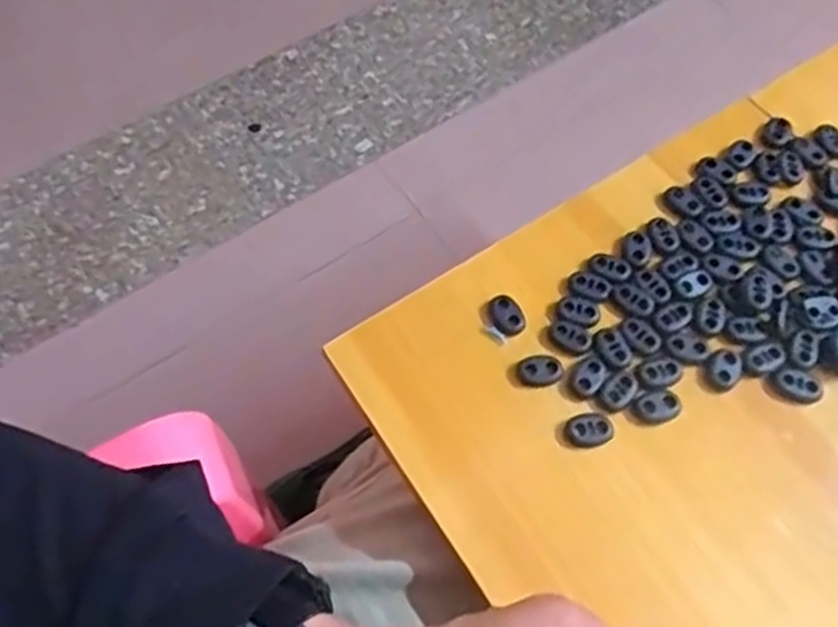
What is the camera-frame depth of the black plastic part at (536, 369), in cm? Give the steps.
Edges: (514, 371), (563, 371)
Real span parallel to the image plane ~ 2.4 cm
Span in pixels = 563 - 514 = 49 px
Focal length ~ 800 px
Distance = focal length * real span / span in pixels = 800 * 2.4 / 49 = 39.2 cm
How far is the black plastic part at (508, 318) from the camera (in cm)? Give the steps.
Edges: (495, 296), (515, 336)
Real span parallel to the image plane ~ 2.2 cm
Span in pixels = sqrt((515 - 495)**2 + (336 - 296)**2) = 45 px
Distance = focal length * real span / span in pixels = 800 * 2.2 / 45 = 39.1 cm
